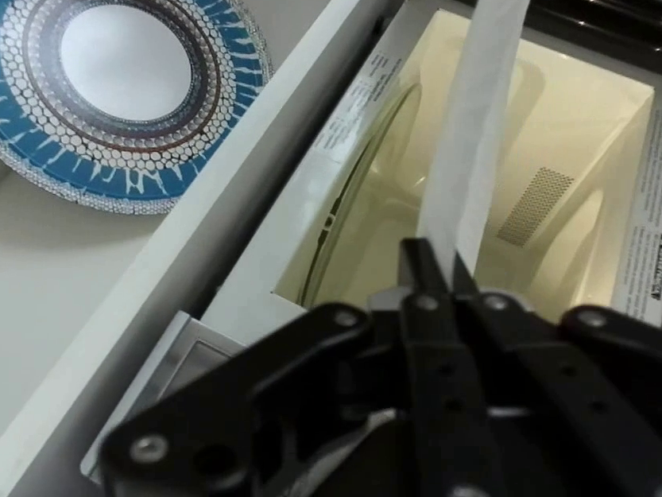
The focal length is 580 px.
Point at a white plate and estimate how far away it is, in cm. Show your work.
Location: (478, 107)
Edge pixels: (448, 95), (505, 107)
Size in pixels = √((505 - 448)² + (107 - 95)²) = 58 px
Physical size ≈ 1.8 cm
Distance from the camera = focal length × physical size / size in pixels = 580 × 1.8 / 58 = 18.0 cm
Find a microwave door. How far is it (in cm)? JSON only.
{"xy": [600, 29], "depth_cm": 46.7}
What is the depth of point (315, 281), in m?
0.451
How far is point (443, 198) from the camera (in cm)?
16.6
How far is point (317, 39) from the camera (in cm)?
41.5
